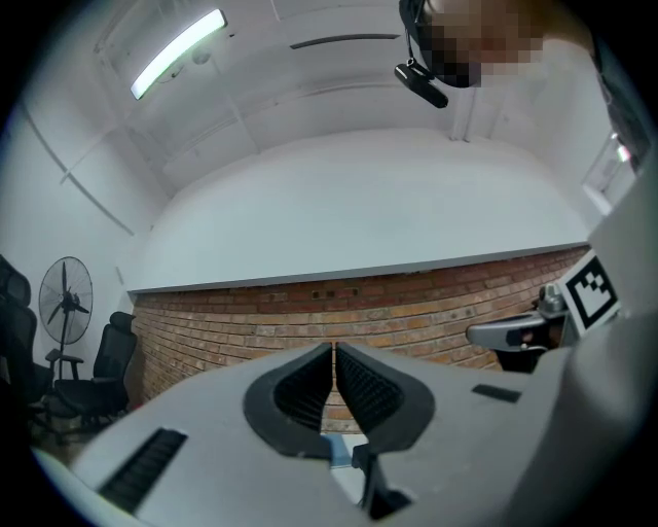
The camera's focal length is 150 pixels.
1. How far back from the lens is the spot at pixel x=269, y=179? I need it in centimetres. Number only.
111.3
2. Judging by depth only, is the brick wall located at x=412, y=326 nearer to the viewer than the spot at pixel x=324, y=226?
Yes
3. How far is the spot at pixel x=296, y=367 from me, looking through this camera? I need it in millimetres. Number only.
68
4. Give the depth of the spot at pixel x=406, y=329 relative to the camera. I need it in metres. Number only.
0.603
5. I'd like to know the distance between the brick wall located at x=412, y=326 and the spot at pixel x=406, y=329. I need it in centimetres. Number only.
3.1
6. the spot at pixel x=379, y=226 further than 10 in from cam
Yes
